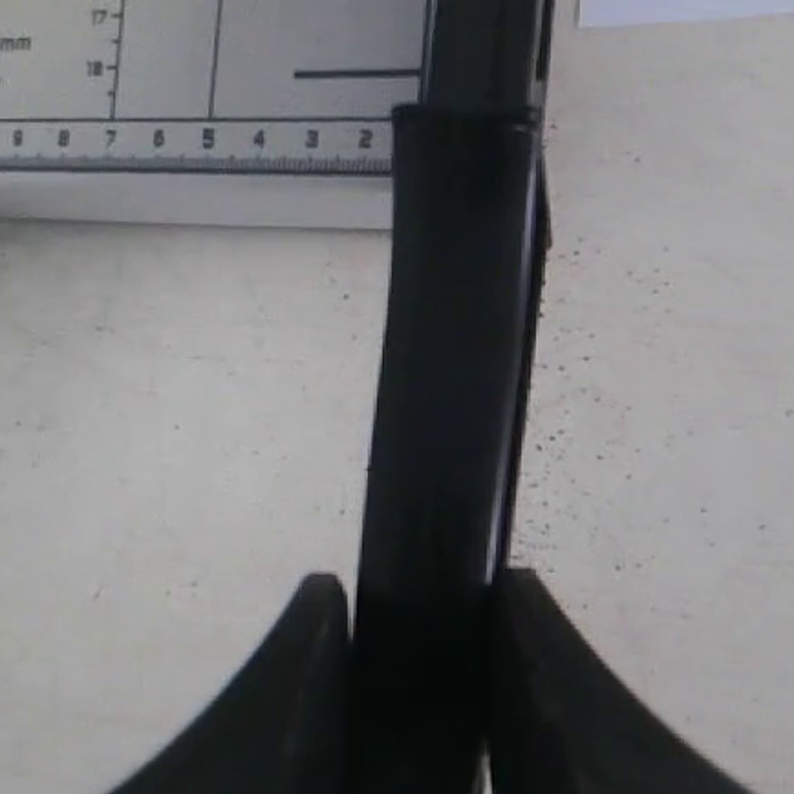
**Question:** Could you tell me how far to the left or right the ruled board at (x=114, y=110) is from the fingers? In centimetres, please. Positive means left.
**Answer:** 5.5

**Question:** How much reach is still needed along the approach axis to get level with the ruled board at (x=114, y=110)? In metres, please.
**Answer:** 0.077

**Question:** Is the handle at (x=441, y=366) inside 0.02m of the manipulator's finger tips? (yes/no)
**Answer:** no

